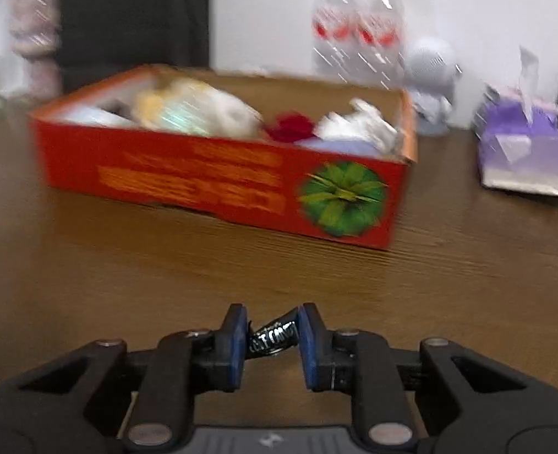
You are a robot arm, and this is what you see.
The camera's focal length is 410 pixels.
<question>Need depth of the box at x=189, y=173 from the camera. Report lengths in cm.</question>
<answer>Depth: 30.1 cm.</answer>
<question>Between the small black candy wrapper at x=274, y=338 and the purple tissue pack at x=525, y=151, which is at greater depth?</question>
<answer>That's the purple tissue pack.</answer>
<question>Range to point x=503, y=330 (cm)?</question>
<answer>Roughly 22.4 cm.</answer>
<question>From the camera, how far is point x=104, y=228 (cm)?</question>
<answer>The camera is 30.1 cm from point x=104, y=228.</answer>
<question>Find the real distance, not the image one, between the small black candy wrapper at x=274, y=338 and the box at x=189, y=173. Report lengths in cm.</question>
<answer>19.7 cm or so.</answer>
<question>Out of point x=467, y=420 and point x=107, y=253, which is closer in?</question>
<answer>Closer: point x=467, y=420</answer>
<question>Depth of point x=154, y=125 minus depth of point x=354, y=285 (cm)?</question>
<answer>I'd say 13.5 cm.</answer>
<question>distance from camera to point x=284, y=412 (cm)?</question>
<answer>The camera is 17.9 cm from point x=284, y=412.</answer>
